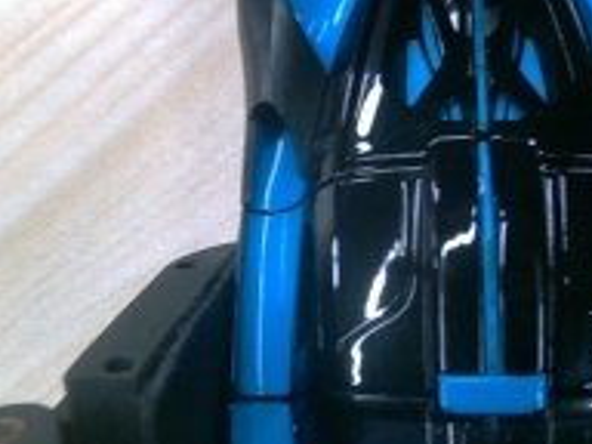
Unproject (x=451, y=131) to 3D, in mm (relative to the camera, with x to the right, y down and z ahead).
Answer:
(17, -10, 72)

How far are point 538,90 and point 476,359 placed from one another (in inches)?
1.19

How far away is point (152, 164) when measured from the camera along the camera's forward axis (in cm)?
12.0

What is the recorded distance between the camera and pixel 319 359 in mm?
73

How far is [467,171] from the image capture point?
0.069 meters

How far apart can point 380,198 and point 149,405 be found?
0.031m

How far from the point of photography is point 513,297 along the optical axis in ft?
0.217

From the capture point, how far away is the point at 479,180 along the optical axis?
2.69 inches

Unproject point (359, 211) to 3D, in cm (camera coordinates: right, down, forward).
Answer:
(0.7, -0.1, 7.3)

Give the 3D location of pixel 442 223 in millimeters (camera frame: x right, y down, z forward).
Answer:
(15, 0, 69)

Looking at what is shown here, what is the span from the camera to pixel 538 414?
65 mm

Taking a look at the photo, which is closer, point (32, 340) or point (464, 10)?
point (464, 10)

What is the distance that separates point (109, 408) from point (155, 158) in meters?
0.064

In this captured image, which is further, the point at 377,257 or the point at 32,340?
the point at 32,340

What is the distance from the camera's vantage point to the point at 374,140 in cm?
7.4

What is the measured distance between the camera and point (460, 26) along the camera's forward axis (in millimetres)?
73

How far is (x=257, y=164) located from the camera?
0.081 meters

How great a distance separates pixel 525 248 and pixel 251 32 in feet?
0.137

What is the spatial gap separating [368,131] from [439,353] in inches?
1.01

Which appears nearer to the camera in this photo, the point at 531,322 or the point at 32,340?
the point at 531,322
